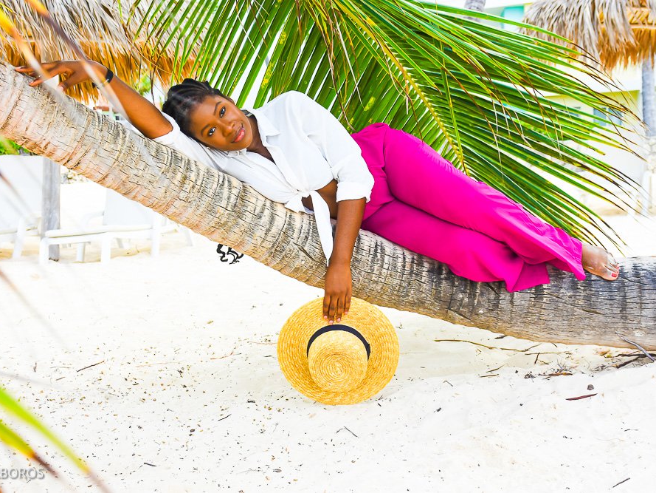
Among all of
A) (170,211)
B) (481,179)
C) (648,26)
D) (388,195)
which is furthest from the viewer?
(648,26)

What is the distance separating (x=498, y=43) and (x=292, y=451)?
1589 millimetres

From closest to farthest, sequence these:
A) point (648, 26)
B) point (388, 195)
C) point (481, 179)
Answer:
point (388, 195) → point (481, 179) → point (648, 26)

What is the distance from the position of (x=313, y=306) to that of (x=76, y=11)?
3877mm

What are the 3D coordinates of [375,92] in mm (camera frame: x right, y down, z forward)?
(227, -743, 2808)

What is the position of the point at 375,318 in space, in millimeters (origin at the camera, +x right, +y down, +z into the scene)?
(194, 296, 2388)

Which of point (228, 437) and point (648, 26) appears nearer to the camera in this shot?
point (228, 437)

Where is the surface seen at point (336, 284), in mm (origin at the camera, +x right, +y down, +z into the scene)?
(34, 144, 2236)

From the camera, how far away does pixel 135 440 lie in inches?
87.9

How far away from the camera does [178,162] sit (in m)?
2.08

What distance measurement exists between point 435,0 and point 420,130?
0.91 m

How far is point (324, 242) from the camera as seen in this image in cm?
226

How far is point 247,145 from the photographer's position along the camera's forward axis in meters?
2.27

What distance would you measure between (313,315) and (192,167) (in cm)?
76

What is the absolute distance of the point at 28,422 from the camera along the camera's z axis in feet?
1.00

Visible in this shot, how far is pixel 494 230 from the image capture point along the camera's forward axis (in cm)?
224

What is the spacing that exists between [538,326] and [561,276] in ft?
0.75

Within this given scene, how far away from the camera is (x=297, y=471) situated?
1919 millimetres

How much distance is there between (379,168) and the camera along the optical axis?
2431mm

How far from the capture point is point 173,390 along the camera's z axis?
2.81 metres

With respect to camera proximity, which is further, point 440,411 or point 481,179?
point 481,179

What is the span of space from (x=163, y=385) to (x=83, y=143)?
1.42 metres

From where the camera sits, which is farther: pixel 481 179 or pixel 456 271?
pixel 481 179
